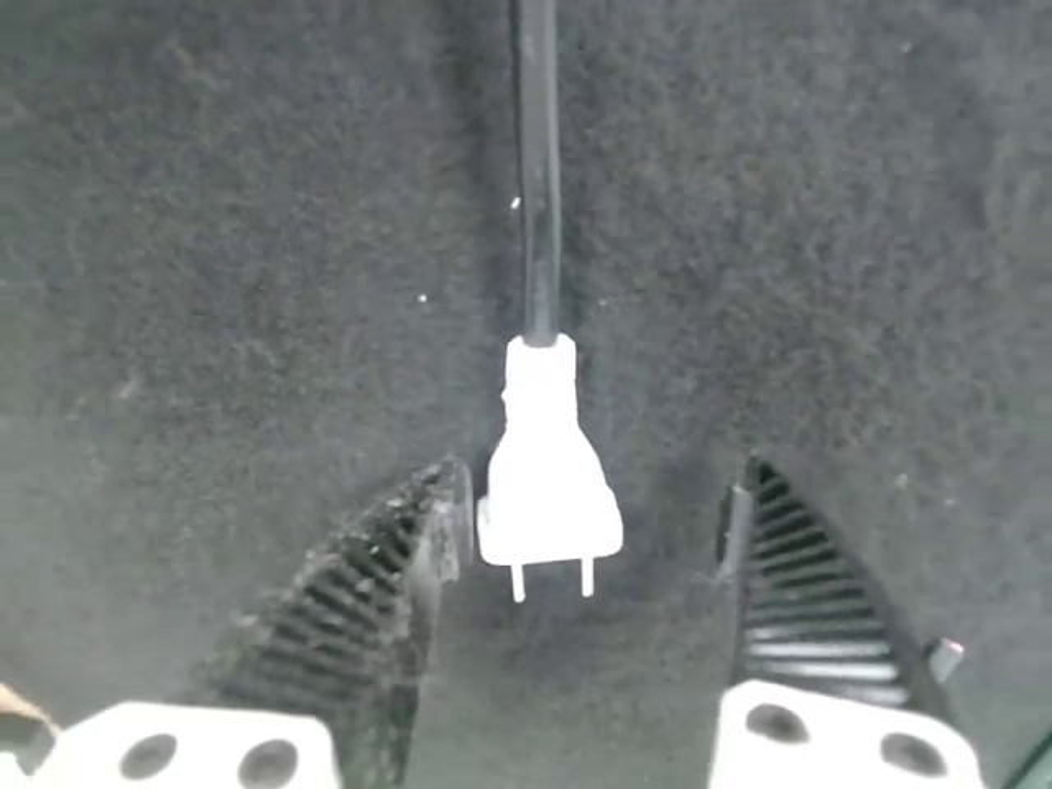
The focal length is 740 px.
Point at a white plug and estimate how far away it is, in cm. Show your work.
Location: (549, 505)
Endpoints: (543, 348), (551, 561)
Apparent size = √((551 - 543)² + (561 - 348)²) = 213 px
Physical size ≈ 3.6 cm
Distance from the camera = focal length · physical size / apparent size = 740 · 3.6 / 213 = 12.5 cm
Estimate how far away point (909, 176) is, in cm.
11.2
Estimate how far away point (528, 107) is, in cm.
10.0
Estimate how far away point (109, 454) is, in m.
0.12
